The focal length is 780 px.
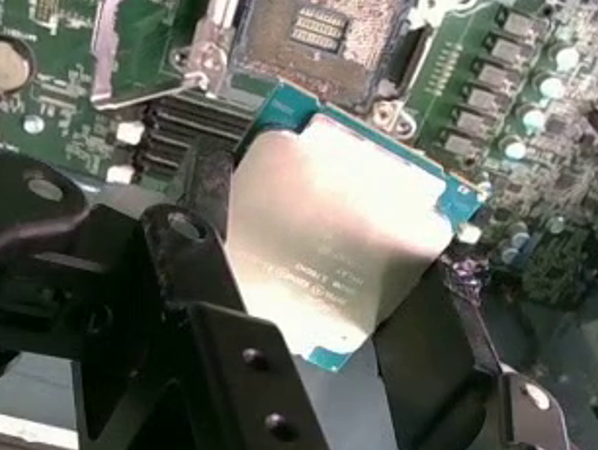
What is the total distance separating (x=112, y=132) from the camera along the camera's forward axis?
32.3cm

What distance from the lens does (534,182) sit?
33.7 cm

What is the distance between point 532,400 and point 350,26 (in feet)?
0.68

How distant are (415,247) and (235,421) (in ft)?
0.26

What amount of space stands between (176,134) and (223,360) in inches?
9.69

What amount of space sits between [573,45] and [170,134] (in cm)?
16.1

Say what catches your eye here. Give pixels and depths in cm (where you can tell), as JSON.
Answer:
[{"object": "flat silver-topped square cpu", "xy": [329, 218], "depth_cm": 14.4}, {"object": "cpu cover", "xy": [110, 12]}]

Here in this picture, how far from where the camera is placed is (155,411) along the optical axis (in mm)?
89

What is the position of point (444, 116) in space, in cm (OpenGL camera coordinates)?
(5.9, 4.4, -32.1)

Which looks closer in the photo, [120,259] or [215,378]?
[215,378]

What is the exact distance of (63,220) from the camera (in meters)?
0.10

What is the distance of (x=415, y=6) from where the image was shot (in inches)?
11.62

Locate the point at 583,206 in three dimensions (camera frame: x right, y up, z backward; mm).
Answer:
(124, 8, -343)

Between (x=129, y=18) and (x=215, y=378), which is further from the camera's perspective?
(x=129, y=18)

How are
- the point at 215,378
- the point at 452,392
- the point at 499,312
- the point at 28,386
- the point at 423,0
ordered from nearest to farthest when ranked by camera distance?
the point at 215,378, the point at 452,392, the point at 28,386, the point at 423,0, the point at 499,312

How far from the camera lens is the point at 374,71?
1.010 feet

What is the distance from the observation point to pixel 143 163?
1.053ft

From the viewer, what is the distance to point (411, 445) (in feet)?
0.44
